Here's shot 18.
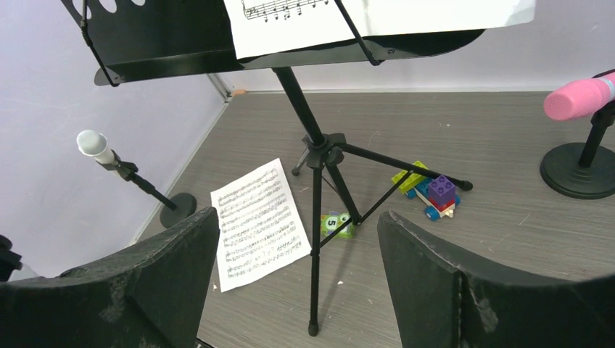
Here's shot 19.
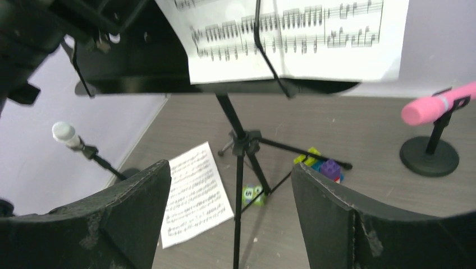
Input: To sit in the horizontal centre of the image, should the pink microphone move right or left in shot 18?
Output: left
